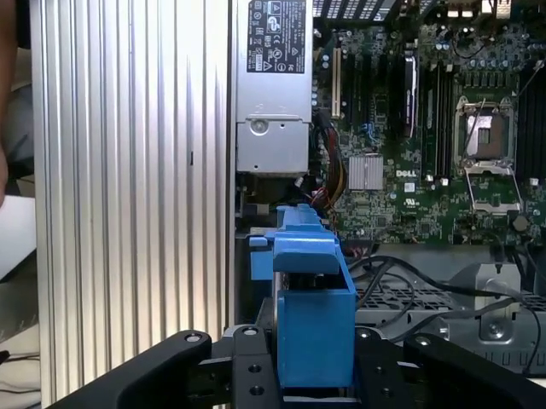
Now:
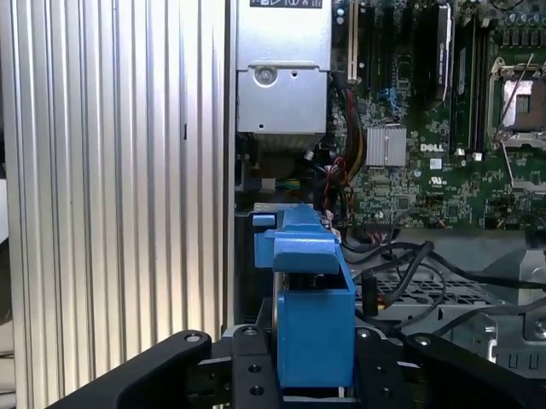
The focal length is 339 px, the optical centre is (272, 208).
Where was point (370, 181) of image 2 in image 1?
[353, 203]
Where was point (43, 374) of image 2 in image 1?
[65, 373]
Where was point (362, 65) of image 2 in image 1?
[344, 103]
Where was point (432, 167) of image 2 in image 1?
[406, 190]
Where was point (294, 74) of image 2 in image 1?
[282, 125]
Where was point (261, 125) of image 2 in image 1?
[256, 166]
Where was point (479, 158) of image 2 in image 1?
[445, 183]
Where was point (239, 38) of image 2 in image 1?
[238, 97]
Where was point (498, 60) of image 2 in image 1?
[462, 98]
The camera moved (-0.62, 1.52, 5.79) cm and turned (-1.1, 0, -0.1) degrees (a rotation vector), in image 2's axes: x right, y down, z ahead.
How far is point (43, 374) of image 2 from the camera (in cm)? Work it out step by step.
Match in image 1: (65, 373)
Lens distortion: small
With the camera's turn undone = (65, 373) rotated by (1.1, 0, 0.1) degrees = (67, 365)
Parallax in x = 67 - 43 = 24 px
Pixels from centre = 67 - 272 = -205 px
Depth = (focal length × move right - pixels from centre × move ahead) / parallax = (339 × (-0.62) - (-205) × 5.79) / 24 = (-210.18 - (-1186.95)) / 24 = 976.77 / 24 = 40.7 cm
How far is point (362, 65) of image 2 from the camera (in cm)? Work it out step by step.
Match in image 1: (344, 103)
Lens distortion: small
With the camera's turn undone = (344, 103) rotated by (1.1, 0, 0.1) degrees = (345, 96)
Parallax in y = 96 - 65 = 31 px
Pixels from centre = 96 - 208 = -112 px
Depth = (focal length × move down - pixels from centre × move ahead) / parallax = (339 × 1.52 - (-112) × 5.79) / 31 = (515.28 - (-648.48)) / 31 = 1163.76 / 31 = 37.5 cm
